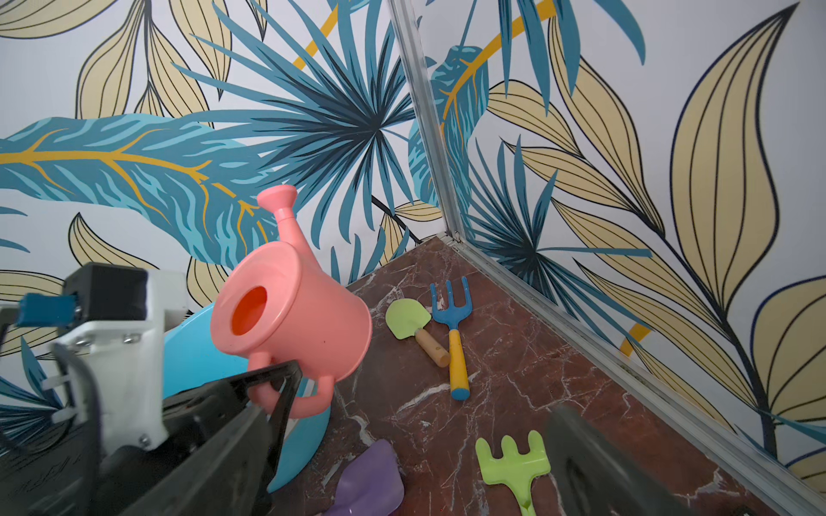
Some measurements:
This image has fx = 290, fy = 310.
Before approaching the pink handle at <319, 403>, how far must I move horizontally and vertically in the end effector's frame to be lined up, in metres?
0.082m left, 0.151m down
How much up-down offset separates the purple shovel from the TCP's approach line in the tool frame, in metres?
0.298m down
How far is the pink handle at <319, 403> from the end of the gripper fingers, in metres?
about 0.211m
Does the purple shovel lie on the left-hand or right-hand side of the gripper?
left
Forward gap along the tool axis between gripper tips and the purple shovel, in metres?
about 0.128m
